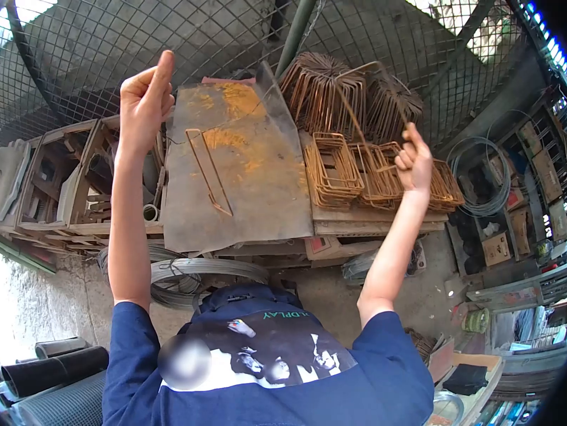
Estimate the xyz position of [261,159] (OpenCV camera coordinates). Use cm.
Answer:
(-6.0, -14.9, 59.5)

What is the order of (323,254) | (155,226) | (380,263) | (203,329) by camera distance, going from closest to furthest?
1. (203,329)
2. (380,263)
3. (155,226)
4. (323,254)

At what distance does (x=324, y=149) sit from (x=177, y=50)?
2.575ft

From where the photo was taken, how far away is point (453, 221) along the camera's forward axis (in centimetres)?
192.0

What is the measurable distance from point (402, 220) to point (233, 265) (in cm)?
71.1

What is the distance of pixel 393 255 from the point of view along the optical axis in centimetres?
37.9

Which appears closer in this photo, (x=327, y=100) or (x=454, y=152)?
(x=327, y=100)

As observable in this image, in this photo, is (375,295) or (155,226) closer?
(375,295)

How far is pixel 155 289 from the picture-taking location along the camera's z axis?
102.7 centimetres

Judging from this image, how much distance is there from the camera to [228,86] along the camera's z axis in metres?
0.689

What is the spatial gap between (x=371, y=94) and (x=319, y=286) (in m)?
1.279

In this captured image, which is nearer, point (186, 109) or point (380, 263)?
point (380, 263)

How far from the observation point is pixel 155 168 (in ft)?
3.314

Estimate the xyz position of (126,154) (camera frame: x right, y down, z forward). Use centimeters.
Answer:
(-16.8, -6.4, 18.4)

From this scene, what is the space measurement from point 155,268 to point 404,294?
1914 millimetres

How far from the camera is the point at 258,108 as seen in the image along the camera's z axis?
0.679m

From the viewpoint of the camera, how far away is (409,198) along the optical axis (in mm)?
357

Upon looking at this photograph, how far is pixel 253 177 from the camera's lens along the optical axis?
0.559 meters

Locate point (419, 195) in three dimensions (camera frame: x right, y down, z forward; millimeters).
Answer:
(250, -32, 343)

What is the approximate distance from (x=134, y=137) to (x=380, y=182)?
0.624m

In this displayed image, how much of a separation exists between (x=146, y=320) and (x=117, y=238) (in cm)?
13.2

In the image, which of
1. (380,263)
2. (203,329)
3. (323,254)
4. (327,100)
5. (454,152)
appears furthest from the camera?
(454,152)

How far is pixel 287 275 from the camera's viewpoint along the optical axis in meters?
1.451
